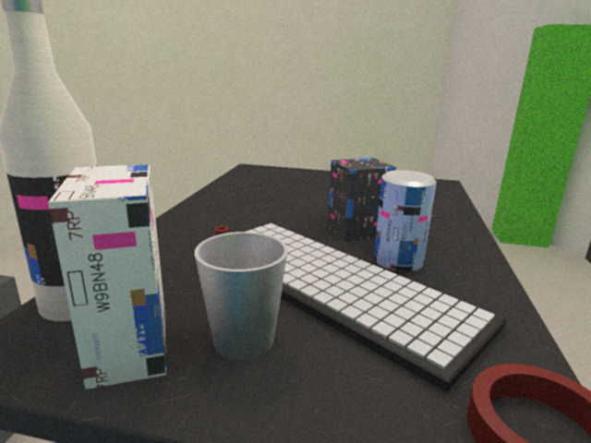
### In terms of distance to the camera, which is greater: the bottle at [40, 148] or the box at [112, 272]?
bottle

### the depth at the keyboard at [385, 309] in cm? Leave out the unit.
42.3

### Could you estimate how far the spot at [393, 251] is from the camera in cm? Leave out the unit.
52.1

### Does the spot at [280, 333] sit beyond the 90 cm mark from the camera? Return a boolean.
false

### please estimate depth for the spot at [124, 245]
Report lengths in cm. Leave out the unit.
29.9

